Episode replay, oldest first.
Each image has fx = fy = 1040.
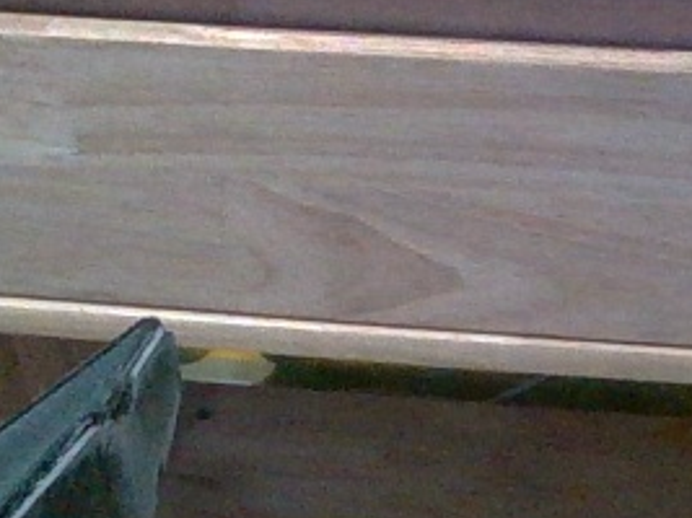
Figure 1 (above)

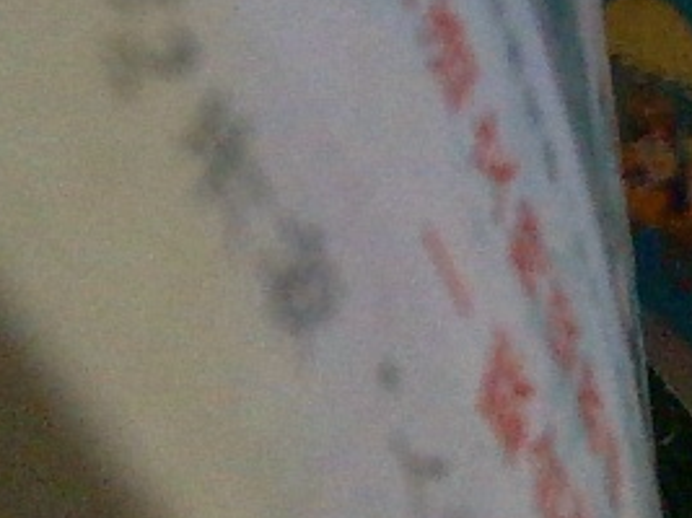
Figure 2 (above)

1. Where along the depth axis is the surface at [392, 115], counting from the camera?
53 millimeters
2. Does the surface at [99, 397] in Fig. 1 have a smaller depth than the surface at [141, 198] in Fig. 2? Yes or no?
no
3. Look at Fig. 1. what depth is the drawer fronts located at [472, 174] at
386 millimeters
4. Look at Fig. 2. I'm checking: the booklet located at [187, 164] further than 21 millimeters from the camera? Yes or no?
yes
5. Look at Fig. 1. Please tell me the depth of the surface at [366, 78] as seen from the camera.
369 millimeters
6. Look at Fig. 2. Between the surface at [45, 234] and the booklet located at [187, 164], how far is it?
6 millimeters
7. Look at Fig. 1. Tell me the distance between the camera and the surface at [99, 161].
417 millimeters
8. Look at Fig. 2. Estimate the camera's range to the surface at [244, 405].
49 millimeters
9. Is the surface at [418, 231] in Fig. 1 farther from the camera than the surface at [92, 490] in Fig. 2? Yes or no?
yes
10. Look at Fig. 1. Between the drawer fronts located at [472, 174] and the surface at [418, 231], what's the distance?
35 millimeters
